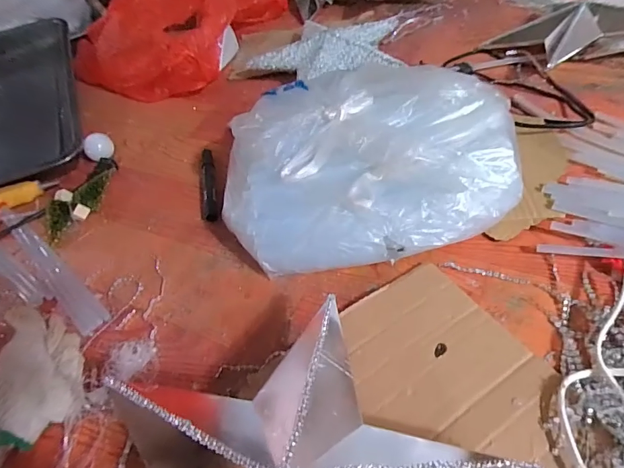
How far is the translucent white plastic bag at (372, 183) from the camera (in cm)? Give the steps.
Edge pixels: (224, 189), (517, 145)
Real size parallel to the image plane ≈ 31.4 cm
Size in the image = √((517 - 224)² + (189 - 145)²) = 296 px
Focal length ≈ 410 px
Depth = focal length · real size / size in the image = 410 · 31.4 / 296 = 43.5 cm
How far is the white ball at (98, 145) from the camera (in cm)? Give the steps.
Edge pixels: (82, 147), (114, 147)
Real size parallel to the image plane ≈ 4.5 cm
Size in the image = 114 - 82 = 32 px
Depth = focal length · real size / size in the image = 410 · 4.5 / 32 = 57.7 cm
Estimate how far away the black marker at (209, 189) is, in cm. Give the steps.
Edge pixels: (206, 148), (210, 222)
Real size parallel to the image plane ≈ 9.4 cm
Size in the image = √((210 - 206)² + (222 - 148)²) = 74 px
Depth = focal length · real size / size in the image = 410 · 9.4 / 74 = 52.1 cm
